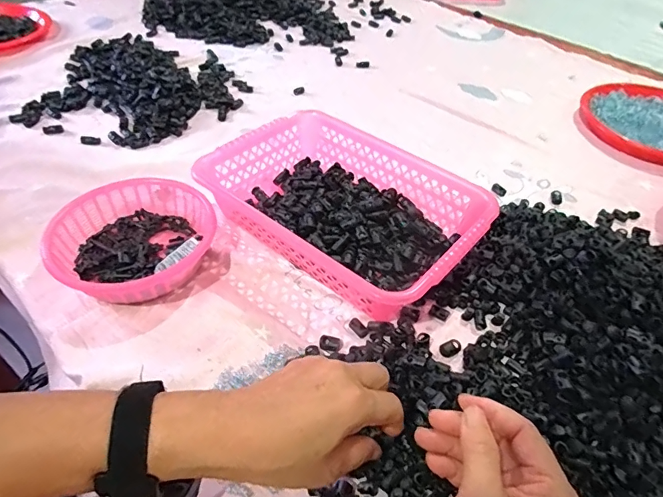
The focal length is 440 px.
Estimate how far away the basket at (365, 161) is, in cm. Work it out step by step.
Edge pixels: (232, 139), (439, 282)
Physical size ≈ 30.4 cm
Size in pixels = sqrt((439 - 232)^2 + (282 - 139)^2) = 252 px
Depth = focal length * physical size / size in pixels = 440 * 30.4 / 252 = 53.1 cm
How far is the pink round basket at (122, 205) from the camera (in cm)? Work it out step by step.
Edge pixels: (40, 240), (212, 240)
Physical size ≈ 19.0 cm
Size in pixels = 212 - 40 = 172 px
Depth = focal length * physical size / size in pixels = 440 * 19.0 / 172 = 48.6 cm
